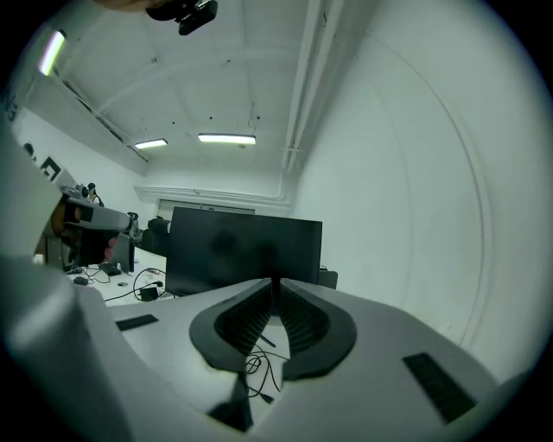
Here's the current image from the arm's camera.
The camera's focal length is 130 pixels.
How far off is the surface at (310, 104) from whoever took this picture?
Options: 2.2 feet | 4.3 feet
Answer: 4.3 feet
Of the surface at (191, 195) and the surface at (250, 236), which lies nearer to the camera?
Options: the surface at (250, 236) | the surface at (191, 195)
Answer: the surface at (250, 236)
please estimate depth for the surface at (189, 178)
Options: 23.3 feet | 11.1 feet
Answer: 11.1 feet
